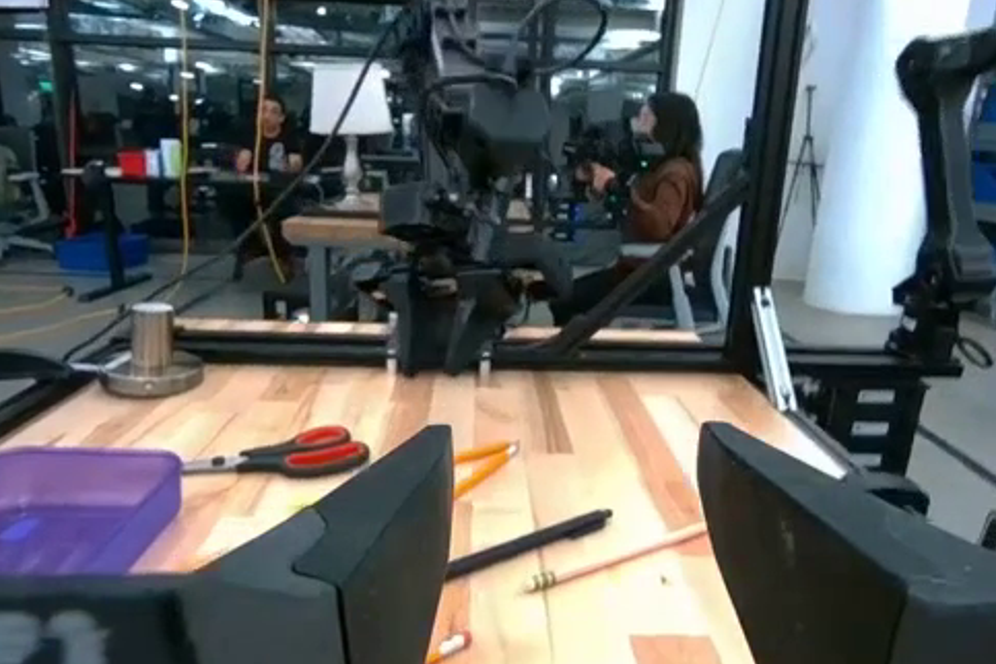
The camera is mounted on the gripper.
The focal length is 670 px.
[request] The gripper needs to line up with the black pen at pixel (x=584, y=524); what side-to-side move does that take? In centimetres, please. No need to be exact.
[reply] Something like 3 centimetres to the right.
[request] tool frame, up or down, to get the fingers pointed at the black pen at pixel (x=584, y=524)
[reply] Move down.
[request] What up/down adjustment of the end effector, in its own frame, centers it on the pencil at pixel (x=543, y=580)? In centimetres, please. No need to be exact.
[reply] It's 23 centimetres down.
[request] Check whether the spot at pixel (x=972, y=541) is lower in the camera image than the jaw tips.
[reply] Yes.
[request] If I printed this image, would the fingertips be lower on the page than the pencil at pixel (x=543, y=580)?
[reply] No.
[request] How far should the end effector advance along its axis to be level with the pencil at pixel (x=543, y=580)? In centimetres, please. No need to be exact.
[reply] Close to 24 centimetres.
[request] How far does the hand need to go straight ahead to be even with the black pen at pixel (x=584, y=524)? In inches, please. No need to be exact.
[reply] Approximately 12 inches.
